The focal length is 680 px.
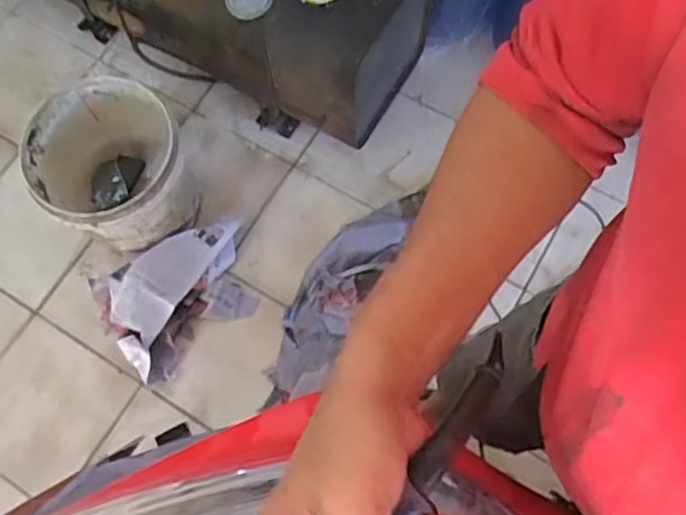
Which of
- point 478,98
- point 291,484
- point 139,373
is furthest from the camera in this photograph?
point 139,373

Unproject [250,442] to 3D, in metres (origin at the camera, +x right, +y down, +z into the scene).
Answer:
(-0.089, 0.176, 0.649)

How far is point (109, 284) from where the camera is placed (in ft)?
4.714

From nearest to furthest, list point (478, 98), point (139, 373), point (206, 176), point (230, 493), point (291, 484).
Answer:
point (291, 484), point (478, 98), point (230, 493), point (139, 373), point (206, 176)

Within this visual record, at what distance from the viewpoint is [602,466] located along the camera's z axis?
392 millimetres

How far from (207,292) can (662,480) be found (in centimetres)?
118.8

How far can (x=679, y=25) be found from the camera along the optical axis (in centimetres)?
29.2

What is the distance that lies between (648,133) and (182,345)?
1.215 meters

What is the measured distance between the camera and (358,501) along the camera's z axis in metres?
0.308

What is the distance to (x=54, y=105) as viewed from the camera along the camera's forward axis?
1.290m

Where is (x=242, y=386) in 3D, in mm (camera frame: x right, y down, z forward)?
(-212, 272, 1433)

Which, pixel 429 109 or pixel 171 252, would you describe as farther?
pixel 429 109

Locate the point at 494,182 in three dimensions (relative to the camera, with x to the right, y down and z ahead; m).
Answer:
(0.087, -0.043, 0.387)

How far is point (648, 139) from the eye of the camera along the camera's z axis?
1.085ft

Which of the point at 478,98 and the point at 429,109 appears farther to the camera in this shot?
the point at 429,109

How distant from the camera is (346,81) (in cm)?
130.6

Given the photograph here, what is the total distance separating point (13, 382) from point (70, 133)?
0.531 meters

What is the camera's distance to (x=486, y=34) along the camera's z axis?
1631mm

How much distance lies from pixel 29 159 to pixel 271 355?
0.622m

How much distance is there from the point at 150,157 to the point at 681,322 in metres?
1.333

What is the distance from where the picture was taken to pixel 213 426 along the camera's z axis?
4.610 ft

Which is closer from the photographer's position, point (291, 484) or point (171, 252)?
point (291, 484)

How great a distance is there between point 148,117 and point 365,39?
0.489 meters
